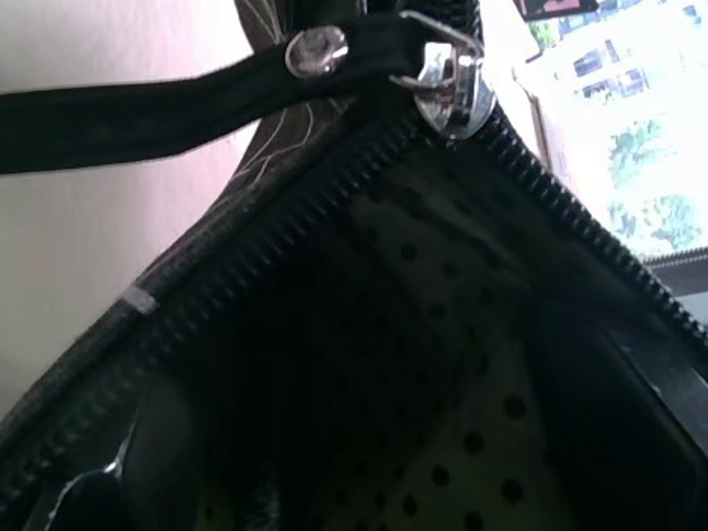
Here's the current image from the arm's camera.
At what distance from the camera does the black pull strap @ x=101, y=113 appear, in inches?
I'd say 2.6 in.

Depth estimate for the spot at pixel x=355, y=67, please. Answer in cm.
The camera is 6.4 cm from the spot at pixel x=355, y=67.

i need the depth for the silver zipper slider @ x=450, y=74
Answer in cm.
The depth is 6.5 cm.

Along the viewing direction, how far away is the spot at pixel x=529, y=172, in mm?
Close to 69 mm.

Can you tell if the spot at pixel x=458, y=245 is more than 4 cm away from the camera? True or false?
true

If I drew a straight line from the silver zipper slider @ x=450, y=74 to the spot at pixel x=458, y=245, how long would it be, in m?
About 0.028 m apart.

